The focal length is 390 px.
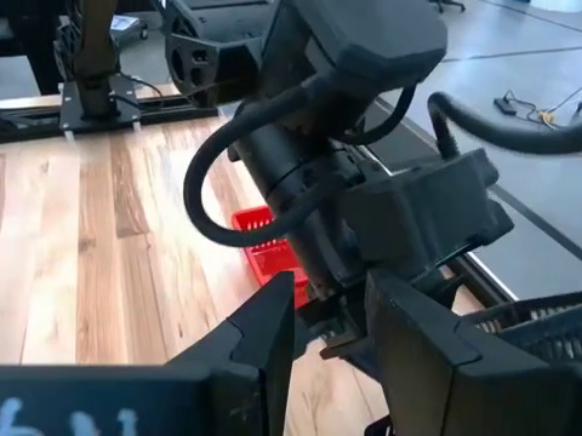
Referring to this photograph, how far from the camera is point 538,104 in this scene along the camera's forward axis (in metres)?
3.025

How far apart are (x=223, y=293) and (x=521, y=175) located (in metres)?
2.399

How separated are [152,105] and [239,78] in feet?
1.966

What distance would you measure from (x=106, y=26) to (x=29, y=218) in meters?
0.270

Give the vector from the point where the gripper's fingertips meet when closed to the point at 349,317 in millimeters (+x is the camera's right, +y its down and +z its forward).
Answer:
(17, 28, 81)

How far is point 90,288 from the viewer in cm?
41.8

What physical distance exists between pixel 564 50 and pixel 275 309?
5180 millimetres

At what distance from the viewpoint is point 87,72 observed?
0.609m

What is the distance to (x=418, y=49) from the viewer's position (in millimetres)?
147

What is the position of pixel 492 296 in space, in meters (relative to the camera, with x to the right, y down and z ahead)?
(0.213, 0.083, 0.412)

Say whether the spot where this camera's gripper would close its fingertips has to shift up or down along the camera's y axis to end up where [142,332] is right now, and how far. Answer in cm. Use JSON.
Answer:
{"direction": "down", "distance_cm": 9.1}

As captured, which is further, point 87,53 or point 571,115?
point 571,115

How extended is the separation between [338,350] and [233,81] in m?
0.148

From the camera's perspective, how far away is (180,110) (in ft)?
2.405

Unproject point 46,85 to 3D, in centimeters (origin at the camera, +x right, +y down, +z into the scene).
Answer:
(-63.1, -34.3, 102.2)

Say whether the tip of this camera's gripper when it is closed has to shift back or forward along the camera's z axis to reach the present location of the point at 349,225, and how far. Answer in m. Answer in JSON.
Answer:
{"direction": "forward", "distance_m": 0.077}

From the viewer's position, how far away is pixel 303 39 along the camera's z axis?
15.6 cm

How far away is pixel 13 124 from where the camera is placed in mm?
647

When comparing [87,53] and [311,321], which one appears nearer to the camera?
[311,321]

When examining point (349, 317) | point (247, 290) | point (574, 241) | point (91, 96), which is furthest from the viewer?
point (574, 241)

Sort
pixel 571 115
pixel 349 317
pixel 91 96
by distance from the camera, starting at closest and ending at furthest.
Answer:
1. pixel 349 317
2. pixel 91 96
3. pixel 571 115

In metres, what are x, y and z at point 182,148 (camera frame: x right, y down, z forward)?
(-0.179, -0.114, 0.654)

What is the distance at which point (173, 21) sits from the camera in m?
0.236

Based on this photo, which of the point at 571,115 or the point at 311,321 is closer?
the point at 311,321

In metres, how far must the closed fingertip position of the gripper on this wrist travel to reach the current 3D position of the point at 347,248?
0.082

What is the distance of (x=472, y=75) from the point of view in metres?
3.472

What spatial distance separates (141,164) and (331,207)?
0.497m
